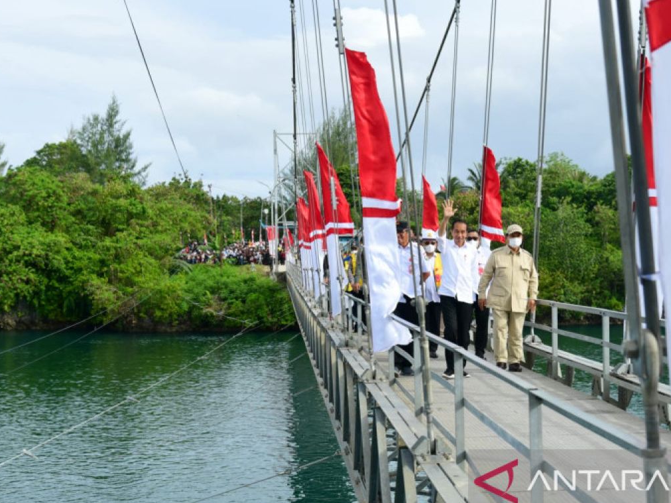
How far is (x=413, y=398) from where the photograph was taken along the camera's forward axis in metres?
7.22

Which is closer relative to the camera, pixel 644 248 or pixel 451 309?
pixel 644 248

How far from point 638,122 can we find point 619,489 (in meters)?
3.05

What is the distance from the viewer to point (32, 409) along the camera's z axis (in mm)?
23018

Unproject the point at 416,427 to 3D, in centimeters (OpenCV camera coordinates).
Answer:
(56, 121, 596)

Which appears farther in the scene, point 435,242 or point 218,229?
point 218,229

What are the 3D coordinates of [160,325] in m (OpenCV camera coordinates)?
(-8.41, 3.54, 41.67)

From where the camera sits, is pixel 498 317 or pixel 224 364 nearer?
pixel 498 317

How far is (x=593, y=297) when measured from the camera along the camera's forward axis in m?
42.8

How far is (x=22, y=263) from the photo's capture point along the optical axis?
139ft

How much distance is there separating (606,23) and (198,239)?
184 ft

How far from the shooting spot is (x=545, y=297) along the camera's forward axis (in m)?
41.8

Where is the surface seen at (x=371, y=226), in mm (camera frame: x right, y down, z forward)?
(318, -221, 7587)

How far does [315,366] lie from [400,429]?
31.5ft

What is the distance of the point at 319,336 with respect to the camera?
49.2 ft

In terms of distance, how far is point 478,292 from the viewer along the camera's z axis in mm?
8949

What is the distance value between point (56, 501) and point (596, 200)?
36.4 meters

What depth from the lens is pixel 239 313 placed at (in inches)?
1632

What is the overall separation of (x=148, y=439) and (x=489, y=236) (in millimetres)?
10712

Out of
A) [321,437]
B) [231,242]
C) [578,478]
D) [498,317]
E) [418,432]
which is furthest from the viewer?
[231,242]

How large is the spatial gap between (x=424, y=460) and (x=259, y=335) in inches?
1398

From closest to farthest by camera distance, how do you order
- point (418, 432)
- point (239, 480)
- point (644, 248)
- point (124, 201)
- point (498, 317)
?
point (644, 248) < point (418, 432) < point (498, 317) < point (239, 480) < point (124, 201)

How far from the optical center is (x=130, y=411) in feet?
74.6
